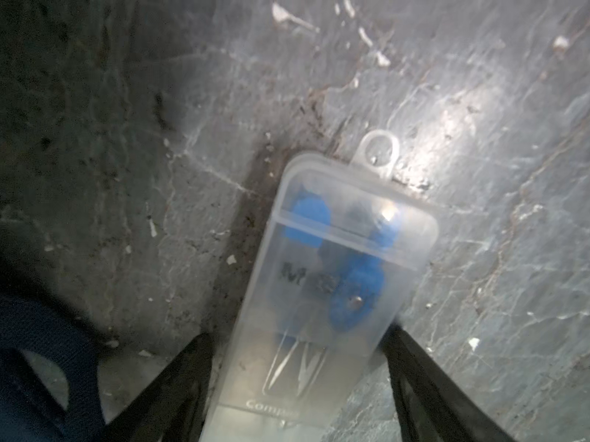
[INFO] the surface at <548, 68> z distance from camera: 0.061 m
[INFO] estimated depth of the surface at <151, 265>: 0.084 m
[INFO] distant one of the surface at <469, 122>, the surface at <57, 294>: the surface at <57, 294>
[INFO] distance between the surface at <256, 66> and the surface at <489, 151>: 0.068 m
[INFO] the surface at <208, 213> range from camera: 0.077 m
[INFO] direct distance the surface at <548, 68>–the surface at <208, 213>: 0.100 m
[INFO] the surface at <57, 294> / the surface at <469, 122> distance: 0.142 m
